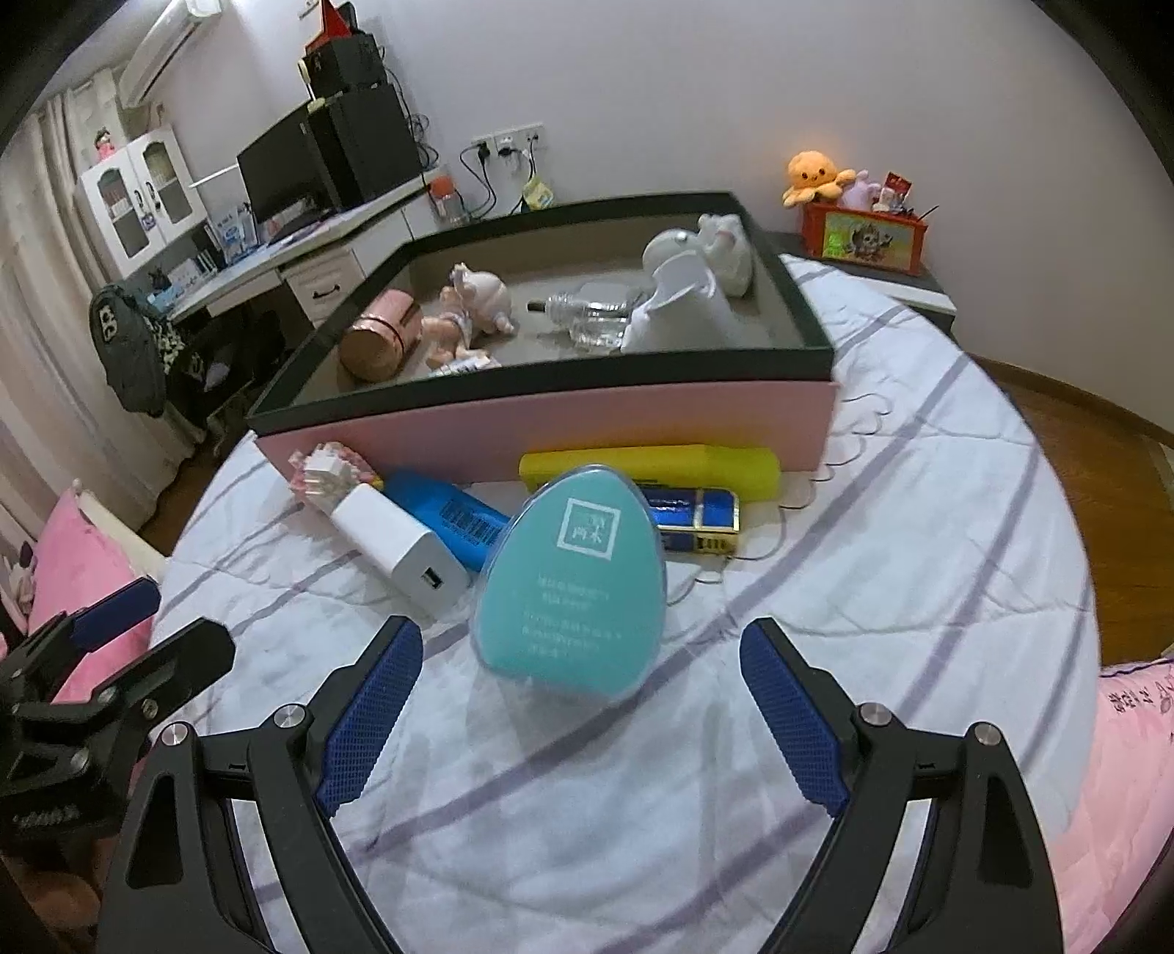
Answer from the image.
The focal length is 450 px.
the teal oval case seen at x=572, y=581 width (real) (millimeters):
51
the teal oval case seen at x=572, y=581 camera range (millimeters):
121
